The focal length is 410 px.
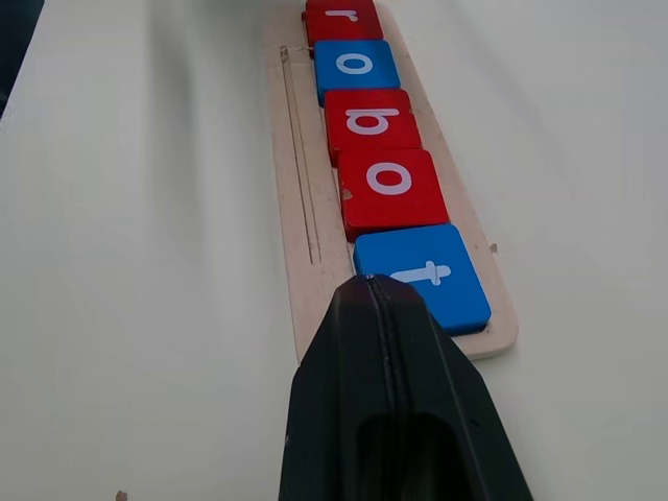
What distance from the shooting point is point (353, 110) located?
0.136 meters

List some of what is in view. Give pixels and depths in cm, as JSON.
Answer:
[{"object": "wooden tray", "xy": [304, 271], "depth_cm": 11.1}]

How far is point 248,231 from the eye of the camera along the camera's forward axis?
126 millimetres

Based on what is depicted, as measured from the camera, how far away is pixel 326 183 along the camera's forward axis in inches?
4.98

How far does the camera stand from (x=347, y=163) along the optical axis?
0.402 ft

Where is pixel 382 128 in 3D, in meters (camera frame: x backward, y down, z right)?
(-0.132, -0.039, 0.017)

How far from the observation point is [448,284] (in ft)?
0.340

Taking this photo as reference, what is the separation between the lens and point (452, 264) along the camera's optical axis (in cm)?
10.7

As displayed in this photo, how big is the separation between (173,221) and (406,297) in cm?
8.1

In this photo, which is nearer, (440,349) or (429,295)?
(440,349)

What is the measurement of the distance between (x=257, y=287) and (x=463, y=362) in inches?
2.56

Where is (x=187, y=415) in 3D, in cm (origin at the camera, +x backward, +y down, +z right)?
(-9.8, 4.0, -3.4)

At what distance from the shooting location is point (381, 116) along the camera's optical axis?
0.135 metres

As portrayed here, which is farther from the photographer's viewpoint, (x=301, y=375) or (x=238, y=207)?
(x=238, y=207)

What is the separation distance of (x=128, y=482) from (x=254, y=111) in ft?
0.404

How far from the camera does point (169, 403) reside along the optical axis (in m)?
0.099

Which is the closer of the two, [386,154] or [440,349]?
[440,349]

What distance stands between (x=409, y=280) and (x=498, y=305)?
0.028m
